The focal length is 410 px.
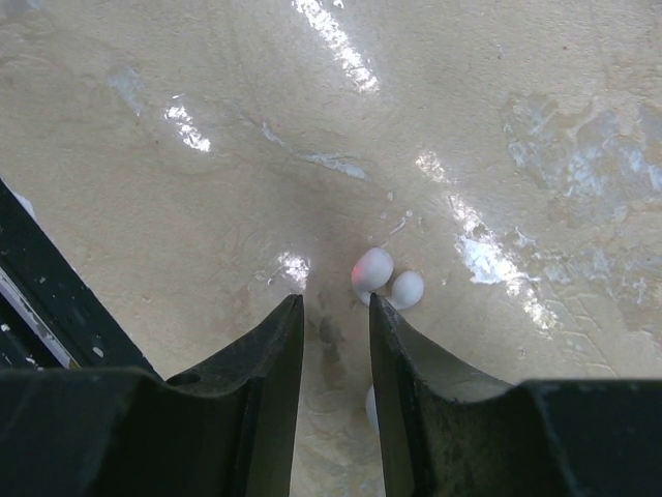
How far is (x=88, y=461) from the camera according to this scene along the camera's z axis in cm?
2.9

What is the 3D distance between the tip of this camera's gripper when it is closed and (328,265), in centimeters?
2.1

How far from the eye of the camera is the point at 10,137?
0.558 feet

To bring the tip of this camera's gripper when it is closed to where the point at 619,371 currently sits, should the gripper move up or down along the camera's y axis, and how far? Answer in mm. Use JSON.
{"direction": "down", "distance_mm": 29}

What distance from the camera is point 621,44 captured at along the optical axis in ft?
0.481

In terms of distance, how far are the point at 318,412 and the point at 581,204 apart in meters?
0.135

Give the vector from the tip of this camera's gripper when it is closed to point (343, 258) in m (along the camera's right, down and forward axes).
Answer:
(0.003, -0.016, 0.015)

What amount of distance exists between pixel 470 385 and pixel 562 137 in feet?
0.478

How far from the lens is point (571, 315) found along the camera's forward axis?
16.0 centimetres

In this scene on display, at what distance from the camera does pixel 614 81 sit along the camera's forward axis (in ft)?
0.486

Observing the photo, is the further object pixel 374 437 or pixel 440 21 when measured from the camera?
pixel 374 437

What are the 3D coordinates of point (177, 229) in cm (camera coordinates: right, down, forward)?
(-6.7, -1.1, 16.9)

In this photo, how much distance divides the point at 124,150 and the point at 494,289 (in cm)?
16.1

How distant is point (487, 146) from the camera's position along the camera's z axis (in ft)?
0.508

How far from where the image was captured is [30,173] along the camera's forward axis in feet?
0.562

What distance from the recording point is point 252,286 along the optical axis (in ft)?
0.555

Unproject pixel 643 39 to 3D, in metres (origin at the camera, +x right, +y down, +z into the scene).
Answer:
(0.110, -0.078, 0.146)

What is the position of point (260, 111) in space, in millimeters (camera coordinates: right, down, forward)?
(-31, -57, 160)

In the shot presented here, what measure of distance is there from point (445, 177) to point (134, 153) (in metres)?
0.126

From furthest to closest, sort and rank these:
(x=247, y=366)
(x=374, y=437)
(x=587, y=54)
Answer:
1. (x=374, y=437)
2. (x=587, y=54)
3. (x=247, y=366)

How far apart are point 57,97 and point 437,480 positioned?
0.642ft

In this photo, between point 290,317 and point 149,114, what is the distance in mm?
109

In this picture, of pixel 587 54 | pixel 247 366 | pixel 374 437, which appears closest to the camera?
pixel 247 366

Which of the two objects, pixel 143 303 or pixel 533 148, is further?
pixel 143 303

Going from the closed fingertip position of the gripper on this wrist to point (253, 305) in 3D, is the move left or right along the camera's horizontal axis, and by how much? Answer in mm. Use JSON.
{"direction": "left", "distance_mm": 34}

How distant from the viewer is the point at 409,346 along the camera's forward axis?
3.68 inches
